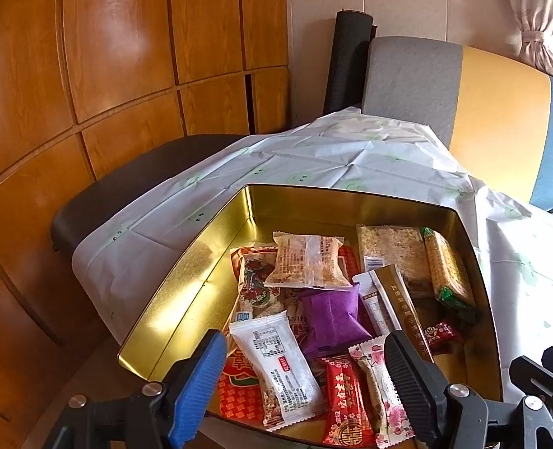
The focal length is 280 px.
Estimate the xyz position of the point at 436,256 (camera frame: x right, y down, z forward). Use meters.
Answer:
(0.150, 0.028, 0.230)

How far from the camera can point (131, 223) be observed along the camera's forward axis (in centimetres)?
42.9

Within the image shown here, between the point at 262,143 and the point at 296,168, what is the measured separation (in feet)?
0.62

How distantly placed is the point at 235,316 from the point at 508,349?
26.7cm

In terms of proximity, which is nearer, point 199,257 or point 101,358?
point 199,257

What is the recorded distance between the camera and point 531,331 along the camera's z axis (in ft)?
0.60

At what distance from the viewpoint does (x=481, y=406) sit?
0.164 ft

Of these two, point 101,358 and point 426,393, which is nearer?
point 426,393

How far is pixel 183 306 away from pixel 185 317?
1.2 centimetres

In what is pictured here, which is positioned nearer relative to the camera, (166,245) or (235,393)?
(235,393)

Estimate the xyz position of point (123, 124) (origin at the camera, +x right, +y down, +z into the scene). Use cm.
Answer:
(-47.5, -31.8, 72.4)

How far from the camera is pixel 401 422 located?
5.43 inches

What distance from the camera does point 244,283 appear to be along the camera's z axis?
0.852 ft

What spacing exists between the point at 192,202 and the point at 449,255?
0.39m

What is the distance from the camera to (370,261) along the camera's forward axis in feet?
0.85

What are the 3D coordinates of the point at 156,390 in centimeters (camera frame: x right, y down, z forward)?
(-3.8, 4.8, 6.8)

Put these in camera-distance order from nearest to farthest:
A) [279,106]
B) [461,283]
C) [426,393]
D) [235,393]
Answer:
[426,393] → [235,393] → [461,283] → [279,106]

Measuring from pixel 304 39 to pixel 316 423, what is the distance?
159.7 cm

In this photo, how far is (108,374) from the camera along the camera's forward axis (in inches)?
27.63

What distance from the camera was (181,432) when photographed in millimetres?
57

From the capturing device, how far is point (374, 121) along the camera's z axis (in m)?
0.85

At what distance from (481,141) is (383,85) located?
1.444 ft

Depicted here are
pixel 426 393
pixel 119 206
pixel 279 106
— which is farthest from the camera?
pixel 279 106
